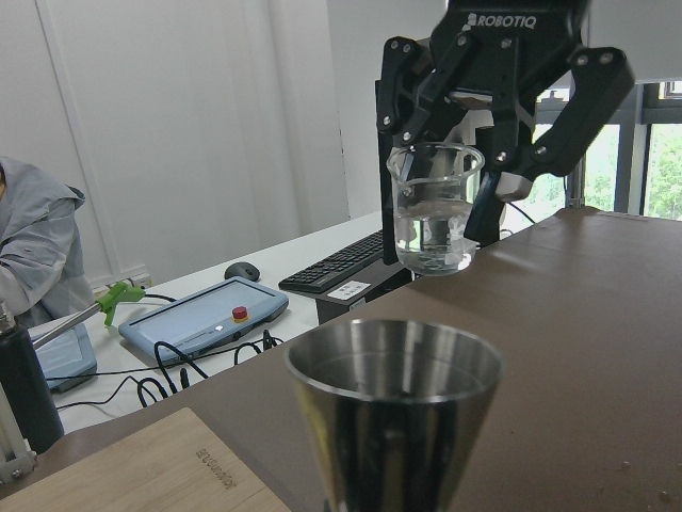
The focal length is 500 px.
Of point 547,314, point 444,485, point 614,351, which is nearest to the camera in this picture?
point 444,485

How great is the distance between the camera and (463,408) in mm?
161

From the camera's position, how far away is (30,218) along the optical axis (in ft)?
3.81

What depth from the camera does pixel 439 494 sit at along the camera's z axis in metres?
0.17

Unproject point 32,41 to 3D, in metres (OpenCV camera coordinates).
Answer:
(-1.286, -0.906, 2.048)

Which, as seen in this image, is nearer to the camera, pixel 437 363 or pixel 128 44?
pixel 437 363

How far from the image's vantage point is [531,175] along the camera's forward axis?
0.744 feet

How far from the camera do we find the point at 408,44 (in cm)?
27.3

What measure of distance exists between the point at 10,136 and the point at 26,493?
2.06 m

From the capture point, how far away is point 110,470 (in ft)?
1.61

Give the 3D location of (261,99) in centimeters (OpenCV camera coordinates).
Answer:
(-40.1, -79.7, 248.5)

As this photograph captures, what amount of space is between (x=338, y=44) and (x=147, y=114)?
3.223 feet

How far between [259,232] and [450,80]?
8.998 feet

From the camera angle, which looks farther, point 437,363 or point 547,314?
point 547,314

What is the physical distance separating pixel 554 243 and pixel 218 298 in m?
0.72

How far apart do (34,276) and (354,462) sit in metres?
1.19

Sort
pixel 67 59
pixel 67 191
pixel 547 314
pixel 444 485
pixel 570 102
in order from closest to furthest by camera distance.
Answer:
pixel 444 485 < pixel 570 102 < pixel 547 314 < pixel 67 191 < pixel 67 59

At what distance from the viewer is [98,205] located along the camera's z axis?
2332 millimetres

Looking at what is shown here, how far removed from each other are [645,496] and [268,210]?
2538mm

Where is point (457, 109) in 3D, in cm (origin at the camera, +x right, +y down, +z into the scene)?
(6.5, -8.3, 27.7)

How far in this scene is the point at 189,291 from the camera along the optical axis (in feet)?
4.00

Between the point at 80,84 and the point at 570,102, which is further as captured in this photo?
the point at 80,84

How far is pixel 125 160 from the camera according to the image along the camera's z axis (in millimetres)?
2378
